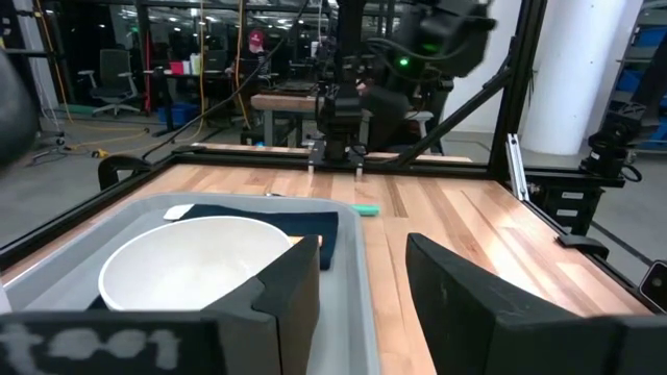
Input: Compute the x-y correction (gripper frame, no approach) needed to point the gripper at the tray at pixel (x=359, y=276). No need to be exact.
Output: 0.01 metres right / 0.16 metres down
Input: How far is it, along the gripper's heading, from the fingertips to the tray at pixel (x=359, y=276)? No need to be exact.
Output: 0.22 metres
